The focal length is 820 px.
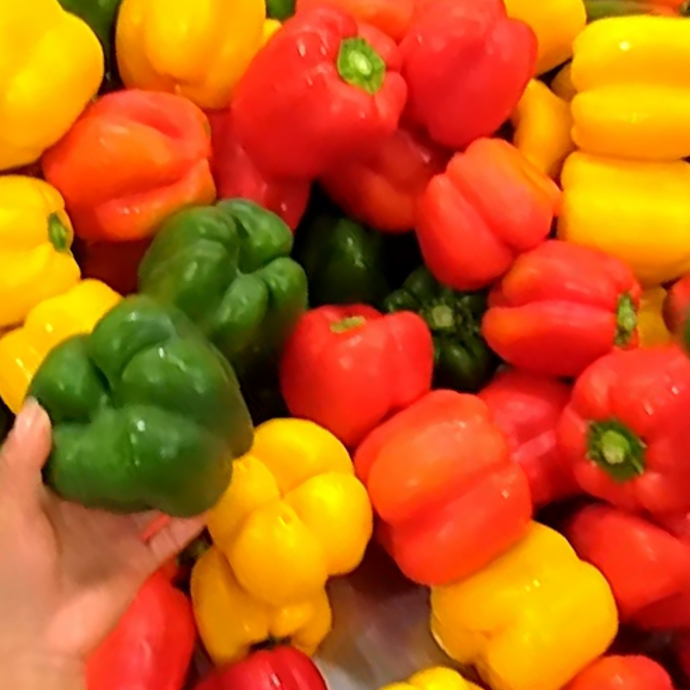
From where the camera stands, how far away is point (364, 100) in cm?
48.0

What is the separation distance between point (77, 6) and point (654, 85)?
1.238 ft

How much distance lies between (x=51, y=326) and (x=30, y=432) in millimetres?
123

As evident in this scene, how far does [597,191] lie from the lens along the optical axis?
0.56 meters

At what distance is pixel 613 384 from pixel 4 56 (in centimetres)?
38.8

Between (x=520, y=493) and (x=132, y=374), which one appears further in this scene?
(x=520, y=493)

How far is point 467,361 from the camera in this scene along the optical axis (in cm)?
56.4

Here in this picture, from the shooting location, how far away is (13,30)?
1.433 ft

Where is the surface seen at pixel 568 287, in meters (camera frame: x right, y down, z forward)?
(0.140, -0.036, 0.516)

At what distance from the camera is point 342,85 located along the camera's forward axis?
1.557 feet

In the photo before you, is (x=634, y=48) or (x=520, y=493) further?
(x=634, y=48)

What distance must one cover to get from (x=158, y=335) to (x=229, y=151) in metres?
0.22

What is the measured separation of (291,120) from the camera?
1.575 ft

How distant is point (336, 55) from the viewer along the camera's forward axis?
475 mm

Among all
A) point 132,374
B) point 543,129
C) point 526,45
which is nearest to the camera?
point 132,374

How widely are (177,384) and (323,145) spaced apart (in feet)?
0.65

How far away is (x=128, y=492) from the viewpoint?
349 millimetres

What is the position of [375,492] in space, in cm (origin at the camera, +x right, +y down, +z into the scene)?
(1.8, 8.4, 47.0)

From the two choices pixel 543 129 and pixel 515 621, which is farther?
pixel 543 129

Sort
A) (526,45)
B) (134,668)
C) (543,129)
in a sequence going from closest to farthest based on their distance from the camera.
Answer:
1. (134,668)
2. (526,45)
3. (543,129)

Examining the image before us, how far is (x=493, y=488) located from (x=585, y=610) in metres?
0.10

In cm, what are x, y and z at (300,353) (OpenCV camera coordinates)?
(-2.8, 0.5, 50.6)

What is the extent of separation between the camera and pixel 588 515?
533mm
